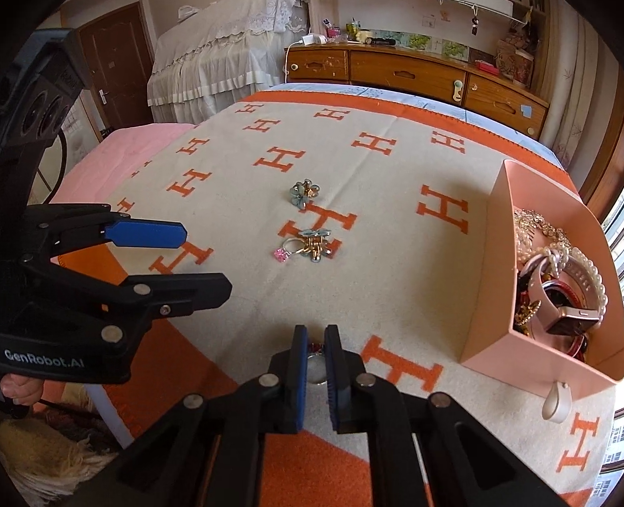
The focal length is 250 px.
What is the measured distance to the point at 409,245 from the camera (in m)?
0.162

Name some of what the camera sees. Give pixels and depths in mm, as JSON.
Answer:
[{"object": "pink box", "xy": [488, 272], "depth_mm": 127}, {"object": "orange-and-cream blanket", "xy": [394, 253], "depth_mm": 159}, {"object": "red stone", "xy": [316, 366], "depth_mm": 114}]

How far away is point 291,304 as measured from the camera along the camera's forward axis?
14.3 cm

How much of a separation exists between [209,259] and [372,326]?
12.4 cm

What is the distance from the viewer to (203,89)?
1188mm

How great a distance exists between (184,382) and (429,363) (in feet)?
0.461

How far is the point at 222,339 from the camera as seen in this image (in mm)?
132

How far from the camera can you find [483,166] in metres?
0.224

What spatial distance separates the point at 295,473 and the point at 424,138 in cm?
34.7

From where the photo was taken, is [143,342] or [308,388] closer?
[308,388]

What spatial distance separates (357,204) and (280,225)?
0.064 m

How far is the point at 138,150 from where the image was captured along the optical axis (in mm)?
743

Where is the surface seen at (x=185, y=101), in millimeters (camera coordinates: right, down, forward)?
(-894, -1095, 1320)

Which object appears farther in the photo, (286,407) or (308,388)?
(308,388)

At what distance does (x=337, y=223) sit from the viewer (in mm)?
181

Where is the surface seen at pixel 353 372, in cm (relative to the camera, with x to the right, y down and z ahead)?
(1.5, 4.4, 8.2)

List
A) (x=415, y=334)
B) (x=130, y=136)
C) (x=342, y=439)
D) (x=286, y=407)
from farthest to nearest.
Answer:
1. (x=130, y=136)
2. (x=415, y=334)
3. (x=342, y=439)
4. (x=286, y=407)

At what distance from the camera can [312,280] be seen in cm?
15.2
